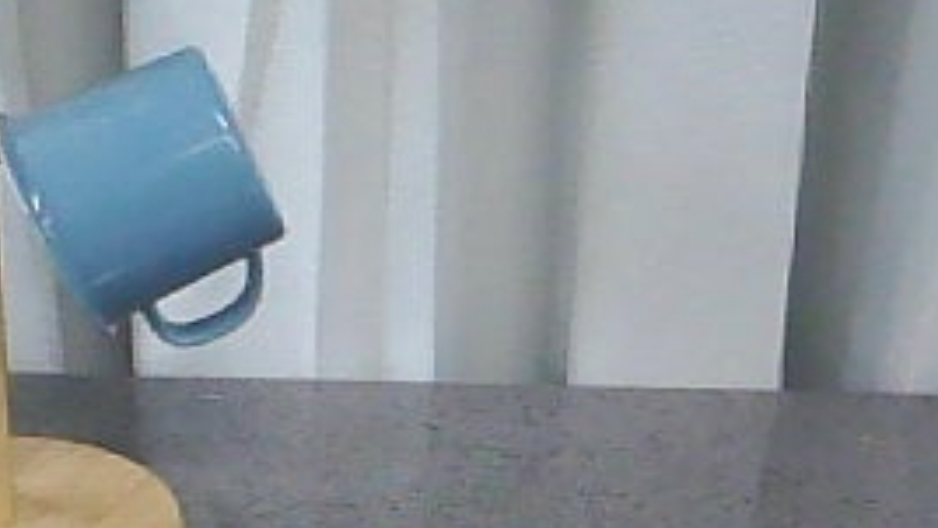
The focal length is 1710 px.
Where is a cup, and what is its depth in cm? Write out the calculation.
Position in the image: (138, 176)
Opposite edges: (51, 253), (252, 161)
Apparent span = sqrt((252 - 51)^2 + (253 - 161)^2) = 221 px
Real span: about 6.5 cm
Depth = focal length * real span / apparent span = 1710 * 6.5 / 221 = 50.3 cm
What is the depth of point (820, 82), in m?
0.71
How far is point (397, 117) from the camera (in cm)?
69.5
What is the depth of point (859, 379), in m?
0.78
